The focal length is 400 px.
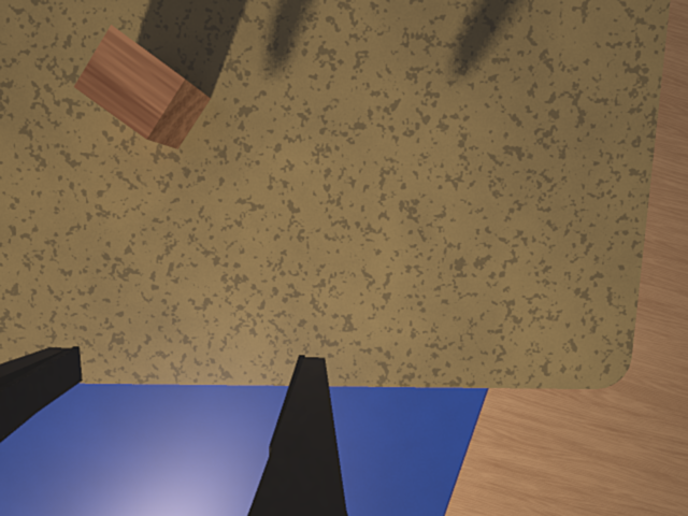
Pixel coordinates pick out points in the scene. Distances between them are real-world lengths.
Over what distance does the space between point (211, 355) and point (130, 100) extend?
0.114 metres

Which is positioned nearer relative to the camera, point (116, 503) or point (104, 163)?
point (104, 163)

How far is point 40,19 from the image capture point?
0.171 m

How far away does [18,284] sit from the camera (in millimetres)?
187

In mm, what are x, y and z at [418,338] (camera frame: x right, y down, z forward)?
(35, 38, 188)

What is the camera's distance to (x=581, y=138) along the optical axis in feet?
0.572

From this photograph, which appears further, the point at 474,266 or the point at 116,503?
the point at 116,503

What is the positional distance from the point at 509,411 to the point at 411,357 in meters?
0.820

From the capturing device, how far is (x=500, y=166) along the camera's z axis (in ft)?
0.579

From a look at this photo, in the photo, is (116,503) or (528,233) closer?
(528,233)

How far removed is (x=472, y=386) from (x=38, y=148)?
227mm

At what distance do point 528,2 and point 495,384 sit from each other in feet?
0.554

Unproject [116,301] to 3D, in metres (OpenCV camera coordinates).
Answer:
(-0.107, 0.020, 0.187)

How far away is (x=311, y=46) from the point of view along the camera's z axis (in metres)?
0.171

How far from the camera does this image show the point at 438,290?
0.184 m

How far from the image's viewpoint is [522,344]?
18.7 cm

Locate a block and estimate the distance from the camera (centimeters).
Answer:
[141, 90], 14.8 centimeters

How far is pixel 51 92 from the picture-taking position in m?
0.175
